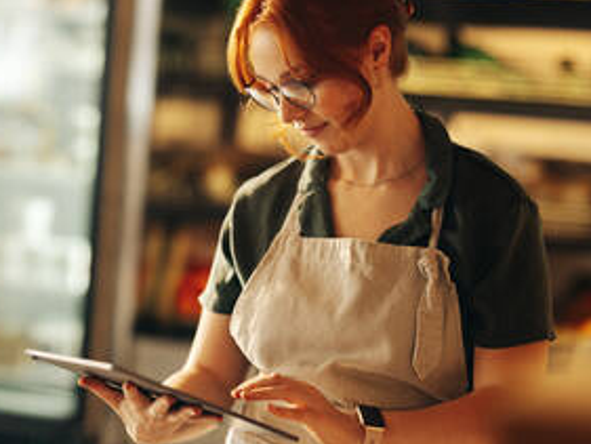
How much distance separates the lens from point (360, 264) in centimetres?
147

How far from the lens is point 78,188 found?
4097mm

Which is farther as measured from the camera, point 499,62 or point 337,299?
point 499,62

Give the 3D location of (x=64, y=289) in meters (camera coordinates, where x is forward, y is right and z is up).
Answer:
(4.11, -0.76, -0.22)

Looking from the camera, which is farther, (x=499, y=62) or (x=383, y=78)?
(x=499, y=62)

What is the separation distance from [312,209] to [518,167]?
207cm

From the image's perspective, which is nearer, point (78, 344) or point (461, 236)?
point (461, 236)

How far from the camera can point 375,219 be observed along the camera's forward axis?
1500mm

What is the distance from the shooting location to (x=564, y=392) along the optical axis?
46 cm

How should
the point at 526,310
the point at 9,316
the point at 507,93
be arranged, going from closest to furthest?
the point at 526,310
the point at 507,93
the point at 9,316

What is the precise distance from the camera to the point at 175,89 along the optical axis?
3.64 meters

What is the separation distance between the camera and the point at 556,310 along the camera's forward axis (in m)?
3.55

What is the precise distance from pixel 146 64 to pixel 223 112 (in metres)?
0.39

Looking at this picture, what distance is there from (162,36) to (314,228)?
213 centimetres

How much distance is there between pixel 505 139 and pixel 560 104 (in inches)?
11.2

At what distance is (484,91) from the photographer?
11.3 feet

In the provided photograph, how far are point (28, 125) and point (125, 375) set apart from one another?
9.30ft

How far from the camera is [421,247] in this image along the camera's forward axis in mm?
1444

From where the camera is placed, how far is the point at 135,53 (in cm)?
357

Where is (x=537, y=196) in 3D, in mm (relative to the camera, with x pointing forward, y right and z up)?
(3477, 659, 69)

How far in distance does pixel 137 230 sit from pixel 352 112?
2.24 metres

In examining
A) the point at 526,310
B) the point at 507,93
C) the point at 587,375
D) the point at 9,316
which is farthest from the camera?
the point at 9,316

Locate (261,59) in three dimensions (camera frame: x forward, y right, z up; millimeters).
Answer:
(1367, -37, 176)
